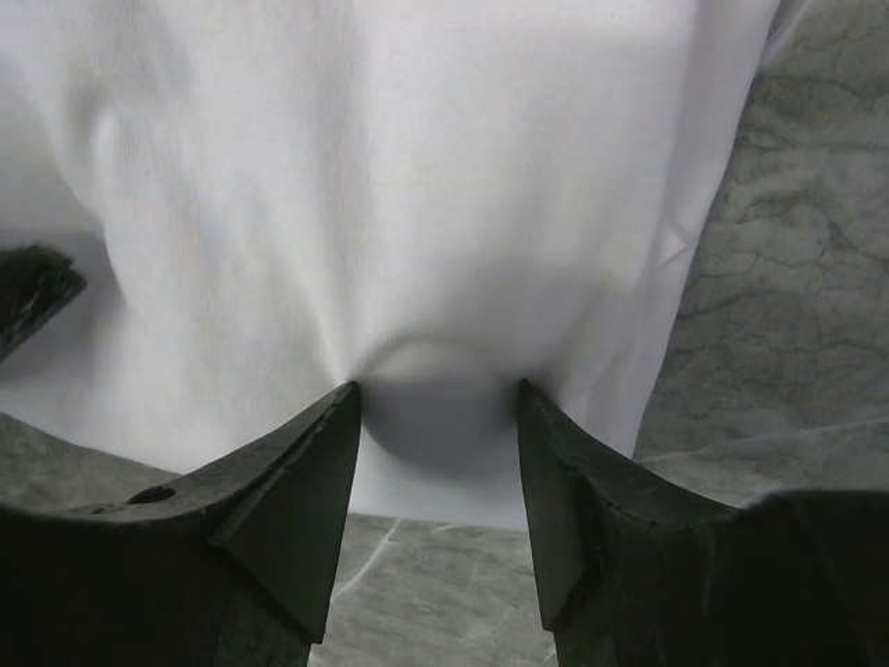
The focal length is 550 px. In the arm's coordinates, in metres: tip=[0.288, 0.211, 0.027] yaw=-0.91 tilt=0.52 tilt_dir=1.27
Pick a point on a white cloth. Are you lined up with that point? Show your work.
White cloth: at (434, 202)
Going straight down, the gripper lands at: (436, 398)
Error right in the picture ≈ 0.003 m
Error up in the picture ≈ 0.055 m
Picture right, in the arm's axes = (cos(yaw), sin(yaw)) = (cos(-0.91), sin(-0.91)) = (0.614, -0.790)
Picture up, in the arm's axes = (-sin(yaw), cos(yaw)) = (0.790, 0.614)
Move = error right * picture right + error up * picture up = 0.003 * (0.614, -0.790) + 0.055 * (0.790, 0.614) = (0.045, 0.031) m
Goal = tip + move = (0.288, 0.211) + (0.045, 0.031) = (0.333, 0.242) m
Distance to move = sqrt(0.045^2 + 0.031^2) = 0.055 m
Lined up (within 0.02 m)? 0.055 >= 0.02, so no
